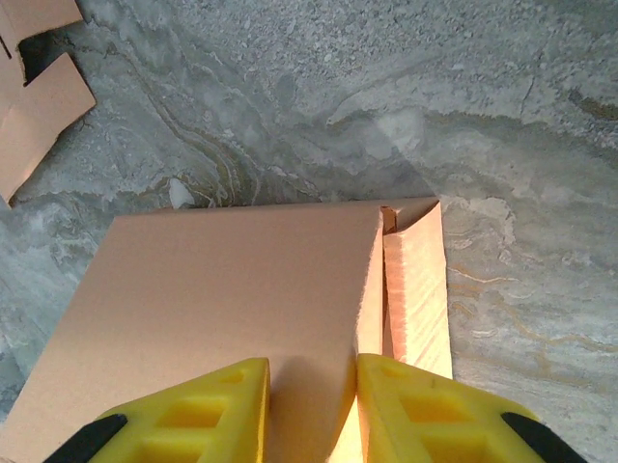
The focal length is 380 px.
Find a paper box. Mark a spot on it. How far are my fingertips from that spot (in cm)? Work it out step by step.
Where the fingertips would meet: at (314, 374), depth ≈ 9.3 cm
Paper box: at (187, 293), depth ≈ 13.2 cm
Ahead = object depth - fingertip depth = 13.2 - 9.3 = 3.9 cm
Right of the fingertips ≈ -4.4 cm
Down from the fingertips ≈ -1.4 cm
Distance = √(ahead² + right² + down²) = √(3.9² + (-4.4)² + (-1.4)²) = 6.0 cm
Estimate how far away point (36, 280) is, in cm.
40.3
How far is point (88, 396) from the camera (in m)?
0.131
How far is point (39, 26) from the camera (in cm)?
21.1
